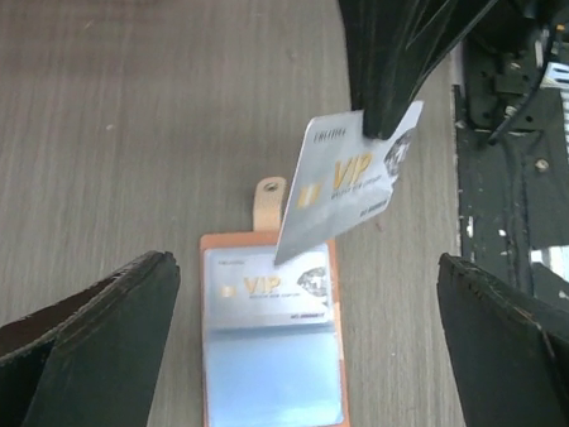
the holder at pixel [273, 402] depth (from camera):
0.36 m.
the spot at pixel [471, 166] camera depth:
0.42 m.
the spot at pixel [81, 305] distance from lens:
0.10 m.
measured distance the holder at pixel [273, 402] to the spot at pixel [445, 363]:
0.14 m.
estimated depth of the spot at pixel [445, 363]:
0.38 m.
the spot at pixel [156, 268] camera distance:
0.13 m.
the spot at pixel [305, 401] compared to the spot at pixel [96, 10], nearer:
The spot at pixel [305, 401].
